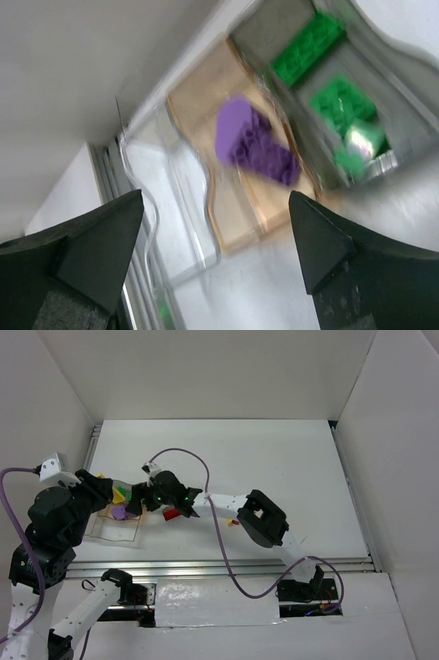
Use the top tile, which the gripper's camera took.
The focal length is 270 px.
Pixel <219, 207> appears at a camera distance of 27 centimeters.
From where the picture was taken, the containers at <227, 206> is about 26 centimeters away.
The distance from the camera to pixel <20, 171> exceeds that to pixel <403, 17> by 26 centimeters.
The straight-line distance between pixel <403, 17> and the containers at <227, 206> is 21 centimeters.
Pixel <302, 55> has a depth from the camera of 23 centimeters.
Pixel <223, 154> appears at a camera distance of 23 centimeters.
From pixel <302, 55> to pixel <219, 207> it is 16 centimeters.
